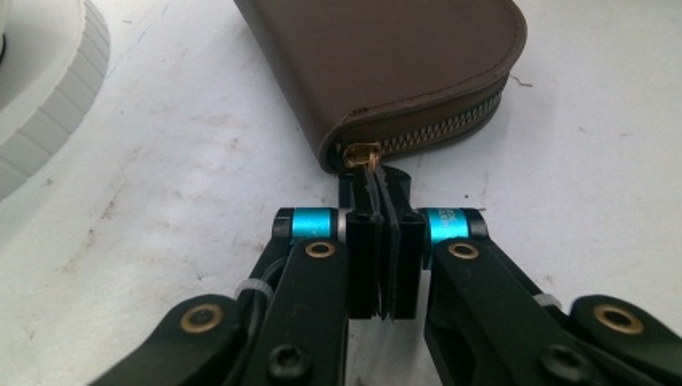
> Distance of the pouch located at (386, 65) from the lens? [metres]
Approx. 0.108 meters
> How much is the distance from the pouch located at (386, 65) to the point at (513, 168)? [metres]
Approx. 0.057 meters
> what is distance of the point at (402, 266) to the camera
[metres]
Approx. 0.077 meters
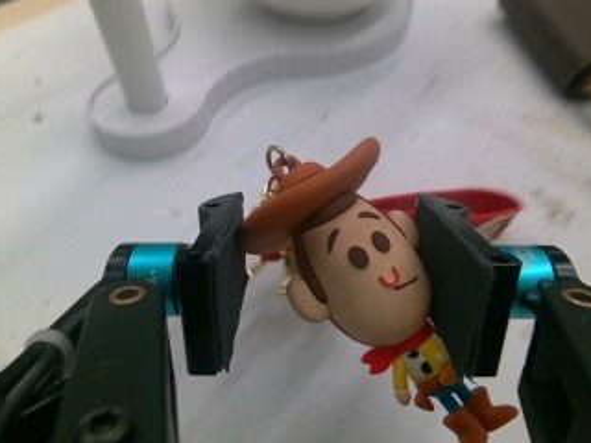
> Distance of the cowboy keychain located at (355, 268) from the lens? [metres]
Approx. 0.074 meters
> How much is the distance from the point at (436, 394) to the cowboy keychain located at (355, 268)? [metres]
Approx. 0.028 meters
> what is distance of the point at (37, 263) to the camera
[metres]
Approx. 0.156 meters
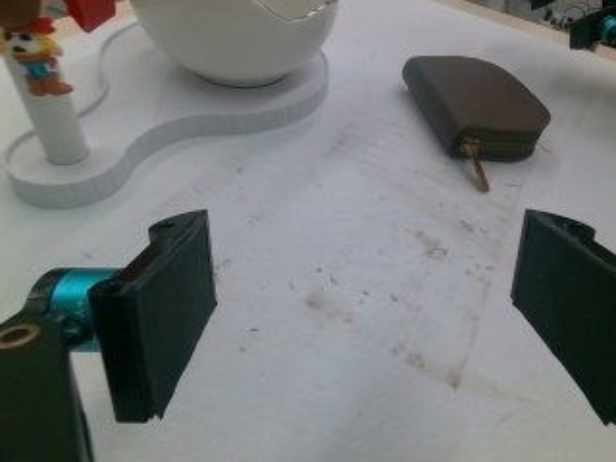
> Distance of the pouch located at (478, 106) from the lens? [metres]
Approx. 0.286 meters
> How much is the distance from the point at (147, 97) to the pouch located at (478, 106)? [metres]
Approx. 0.222 meters
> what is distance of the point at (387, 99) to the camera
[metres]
Approx. 0.334 meters
